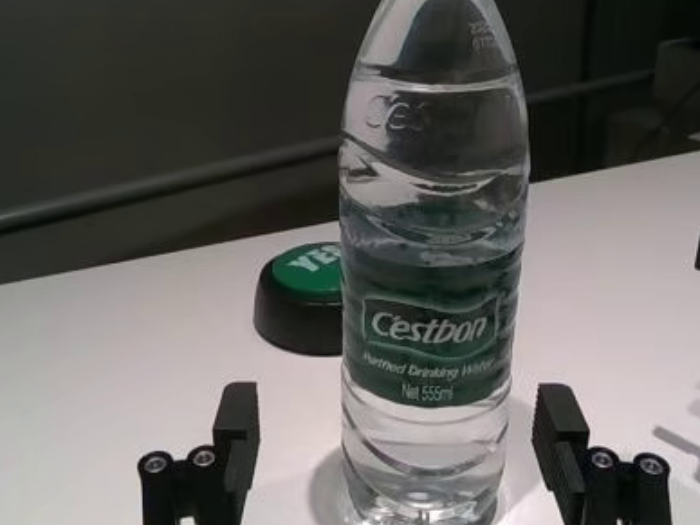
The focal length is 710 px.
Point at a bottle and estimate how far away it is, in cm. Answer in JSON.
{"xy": [432, 157], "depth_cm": 21.2}
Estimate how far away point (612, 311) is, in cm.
43.3
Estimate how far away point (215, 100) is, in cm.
95.1
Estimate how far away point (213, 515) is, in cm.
13.8
